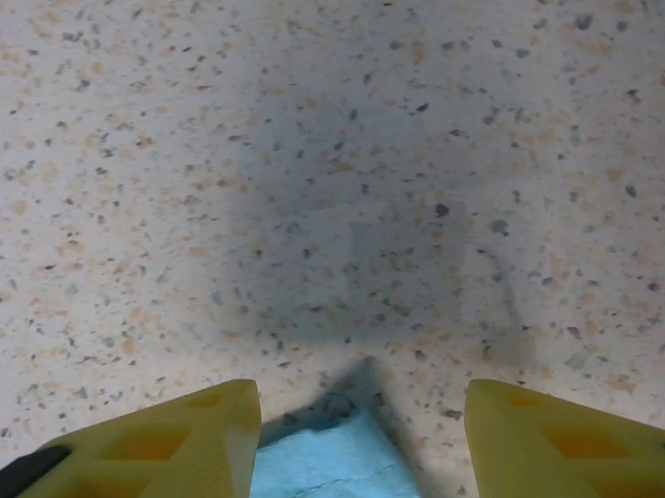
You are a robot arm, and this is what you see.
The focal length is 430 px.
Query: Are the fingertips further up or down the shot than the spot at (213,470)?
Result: up
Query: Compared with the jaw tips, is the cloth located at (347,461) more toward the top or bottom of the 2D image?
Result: bottom
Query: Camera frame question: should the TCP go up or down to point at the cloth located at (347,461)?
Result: down
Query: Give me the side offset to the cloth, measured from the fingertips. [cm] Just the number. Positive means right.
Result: -0.3
